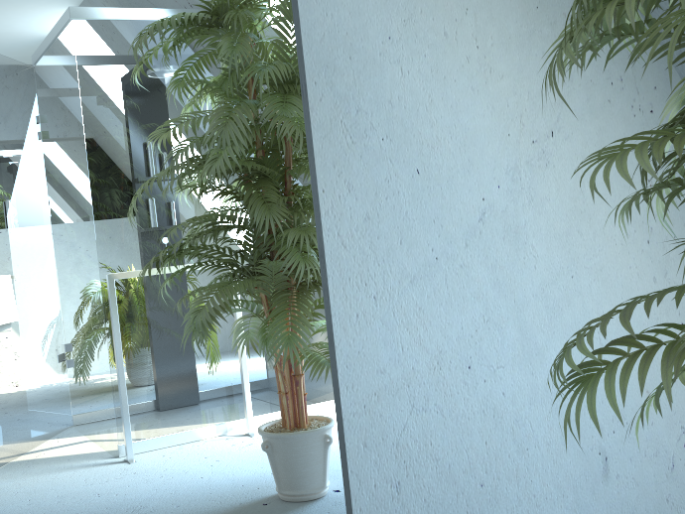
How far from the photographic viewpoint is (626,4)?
3.96 feet

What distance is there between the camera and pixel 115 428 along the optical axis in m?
1.85

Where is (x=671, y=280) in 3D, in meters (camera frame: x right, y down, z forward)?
(0.97, 0.07, 2.65)

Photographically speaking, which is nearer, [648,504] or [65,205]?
[65,205]

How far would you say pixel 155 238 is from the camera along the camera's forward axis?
75.0 inches

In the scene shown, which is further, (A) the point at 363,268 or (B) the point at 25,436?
(A) the point at 363,268

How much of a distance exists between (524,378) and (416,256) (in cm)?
47

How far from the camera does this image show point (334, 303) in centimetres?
210

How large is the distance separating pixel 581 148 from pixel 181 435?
53.5 inches

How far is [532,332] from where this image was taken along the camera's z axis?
94.1 inches

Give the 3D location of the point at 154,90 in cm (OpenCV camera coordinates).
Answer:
(-41, -36, 191)

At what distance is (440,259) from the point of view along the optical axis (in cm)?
225

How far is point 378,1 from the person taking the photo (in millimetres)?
2178

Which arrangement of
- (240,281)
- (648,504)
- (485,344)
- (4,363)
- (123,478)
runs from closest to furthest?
(4,363) < (123,478) < (240,281) < (485,344) < (648,504)

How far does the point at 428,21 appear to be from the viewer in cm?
225

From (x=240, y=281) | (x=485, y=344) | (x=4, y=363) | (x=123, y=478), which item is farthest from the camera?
(x=485, y=344)

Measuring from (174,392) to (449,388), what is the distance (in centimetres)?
72

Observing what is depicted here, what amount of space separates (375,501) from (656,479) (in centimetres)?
95

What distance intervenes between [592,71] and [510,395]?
3.10 feet

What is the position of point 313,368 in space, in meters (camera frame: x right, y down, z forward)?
(-0.07, 0.26, 2.09)

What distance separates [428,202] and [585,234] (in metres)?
0.53

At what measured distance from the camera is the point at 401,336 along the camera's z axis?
219 cm

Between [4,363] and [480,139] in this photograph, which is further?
[480,139]
